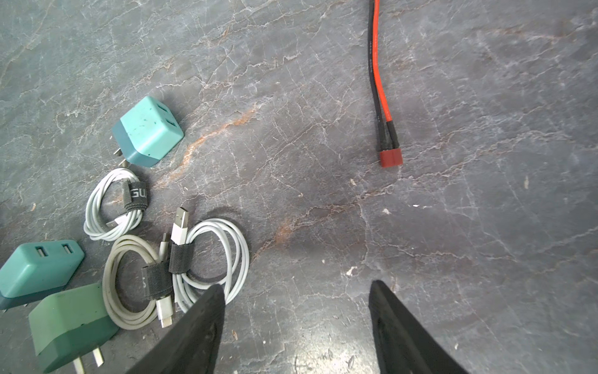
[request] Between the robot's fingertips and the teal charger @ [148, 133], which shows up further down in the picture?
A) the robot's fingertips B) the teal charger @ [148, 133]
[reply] A
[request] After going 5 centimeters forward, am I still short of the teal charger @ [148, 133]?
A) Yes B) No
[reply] A
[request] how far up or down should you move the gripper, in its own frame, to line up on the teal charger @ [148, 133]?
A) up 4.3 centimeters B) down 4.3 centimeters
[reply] A
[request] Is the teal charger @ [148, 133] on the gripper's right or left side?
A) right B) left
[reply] B
